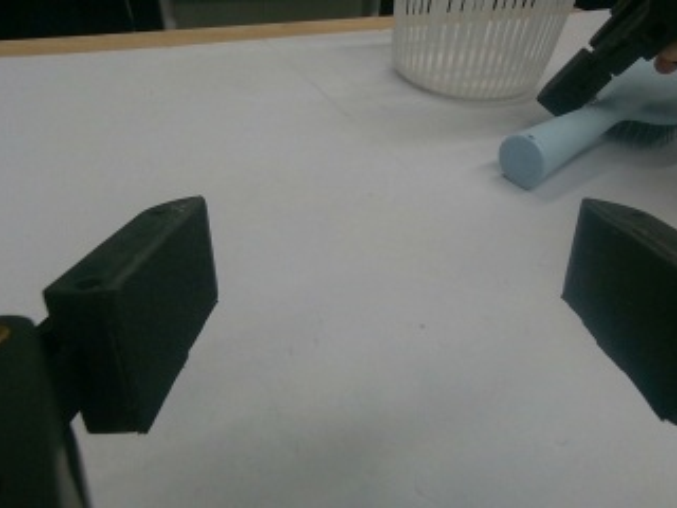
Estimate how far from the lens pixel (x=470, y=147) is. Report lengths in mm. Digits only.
288

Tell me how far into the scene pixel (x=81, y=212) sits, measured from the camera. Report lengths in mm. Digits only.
216

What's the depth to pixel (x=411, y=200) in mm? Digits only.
241

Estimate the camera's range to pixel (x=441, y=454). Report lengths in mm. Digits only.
141

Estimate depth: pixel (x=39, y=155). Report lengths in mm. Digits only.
249

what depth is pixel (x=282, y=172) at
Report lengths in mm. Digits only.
252

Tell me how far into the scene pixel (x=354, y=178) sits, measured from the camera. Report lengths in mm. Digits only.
252

